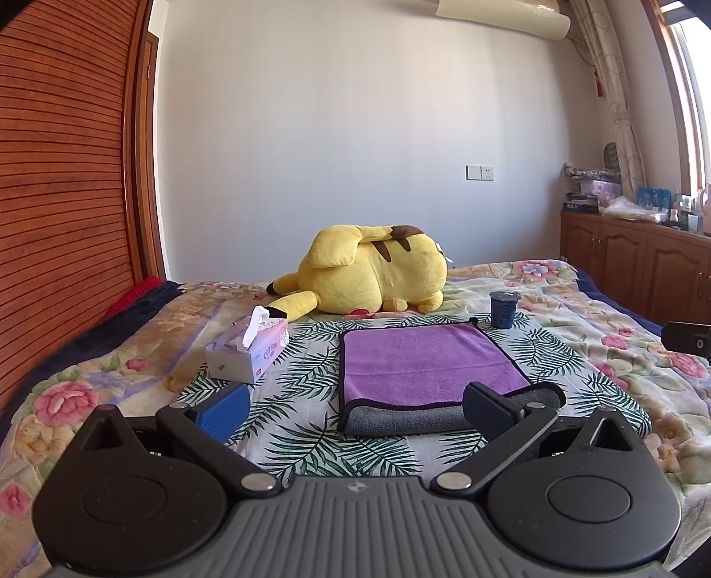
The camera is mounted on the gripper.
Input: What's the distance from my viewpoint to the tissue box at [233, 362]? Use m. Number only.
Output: 0.483
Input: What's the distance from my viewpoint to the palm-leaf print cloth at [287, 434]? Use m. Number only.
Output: 0.373
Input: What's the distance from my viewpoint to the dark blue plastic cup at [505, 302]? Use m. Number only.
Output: 0.639
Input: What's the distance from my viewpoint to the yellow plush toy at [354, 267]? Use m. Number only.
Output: 0.807
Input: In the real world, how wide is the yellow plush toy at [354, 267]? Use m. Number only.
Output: 0.217
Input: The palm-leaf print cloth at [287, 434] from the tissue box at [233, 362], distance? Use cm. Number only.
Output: 16.8
